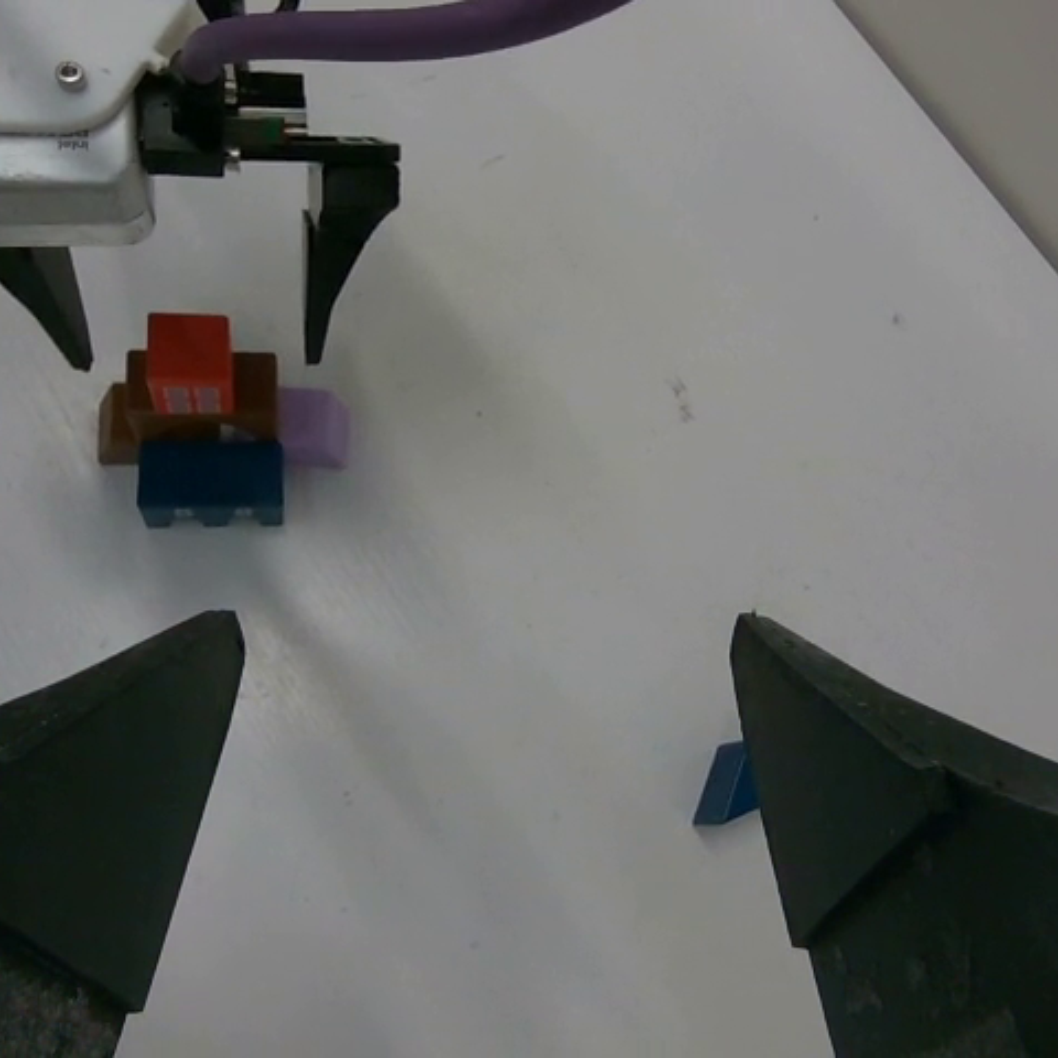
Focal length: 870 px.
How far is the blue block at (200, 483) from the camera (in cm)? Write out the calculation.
Physical size ≈ 5.7 cm
Edges: (139, 483), (281, 483)
Size in the image = 281 - 139 = 142 px
Depth = focal length × physical size / size in the image = 870 × 5.7 / 142 = 34.9 cm
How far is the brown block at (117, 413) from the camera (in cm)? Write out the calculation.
Physical size ≈ 3.5 cm
Edges: (117, 384), (117, 463)
Size in the image = 463 - 384 = 79 px
Depth = focal length × physical size / size in the image = 870 × 3.5 / 79 = 38.5 cm
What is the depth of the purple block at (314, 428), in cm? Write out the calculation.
Physical size ≈ 3.5 cm
Edges: (314, 389), (314, 466)
Size in the image = 466 - 389 = 77 px
Depth = focal length × physical size / size in the image = 870 × 3.5 / 77 = 39.5 cm
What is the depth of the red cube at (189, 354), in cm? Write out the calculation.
Physical size ≈ 3.7 cm
Edges: (189, 316), (189, 413)
Size in the image = 413 - 316 = 97 px
Depth = focal length × physical size / size in the image = 870 × 3.7 / 97 = 33.2 cm
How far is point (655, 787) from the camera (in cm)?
40.3
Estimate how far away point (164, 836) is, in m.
0.118
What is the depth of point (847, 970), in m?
0.097
